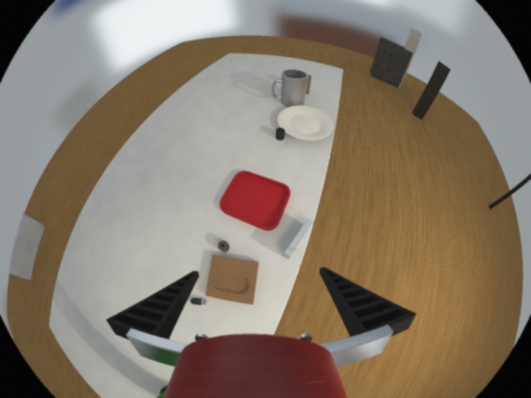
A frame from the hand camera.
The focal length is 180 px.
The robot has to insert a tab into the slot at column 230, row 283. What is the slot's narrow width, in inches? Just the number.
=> 1.5
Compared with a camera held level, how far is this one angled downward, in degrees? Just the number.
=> 63
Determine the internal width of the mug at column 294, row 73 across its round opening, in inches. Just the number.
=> 3.3
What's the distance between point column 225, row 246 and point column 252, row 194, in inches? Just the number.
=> 5.7
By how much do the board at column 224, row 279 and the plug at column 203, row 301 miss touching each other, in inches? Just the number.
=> 0.4
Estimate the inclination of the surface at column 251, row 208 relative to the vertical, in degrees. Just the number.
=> 90
